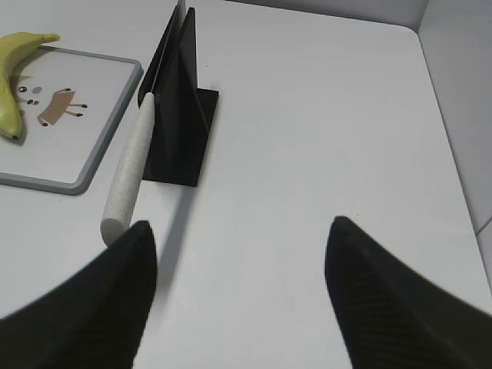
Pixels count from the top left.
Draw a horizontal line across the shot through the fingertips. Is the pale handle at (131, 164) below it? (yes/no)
No.
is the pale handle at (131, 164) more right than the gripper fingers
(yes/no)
No.
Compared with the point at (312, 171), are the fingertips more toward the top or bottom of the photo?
Bottom.
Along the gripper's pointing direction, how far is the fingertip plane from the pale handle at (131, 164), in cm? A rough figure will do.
16cm.
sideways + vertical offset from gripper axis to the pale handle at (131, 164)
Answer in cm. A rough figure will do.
8cm left / 4cm down.
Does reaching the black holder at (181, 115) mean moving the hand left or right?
Left.
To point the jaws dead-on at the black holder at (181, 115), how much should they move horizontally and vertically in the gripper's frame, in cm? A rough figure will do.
6cm left / 4cm down.
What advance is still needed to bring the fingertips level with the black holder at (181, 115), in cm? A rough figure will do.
30cm.
